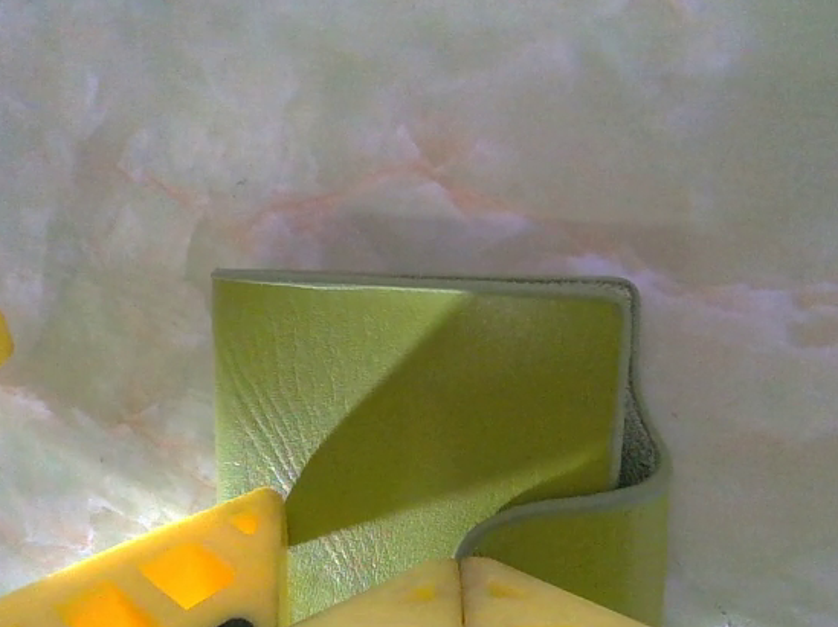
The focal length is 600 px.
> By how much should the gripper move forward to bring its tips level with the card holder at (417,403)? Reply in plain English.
The axial distance from the jaws to the card holder at (417,403) is 14 mm.
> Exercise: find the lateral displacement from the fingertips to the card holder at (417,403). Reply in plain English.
The side offset from the fingertips to the card holder at (417,403) works out to 7 mm to the left.
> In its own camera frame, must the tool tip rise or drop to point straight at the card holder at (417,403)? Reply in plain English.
As shown by the wrist cam, the gripper reaches the card holder at (417,403) in aim by moving up.
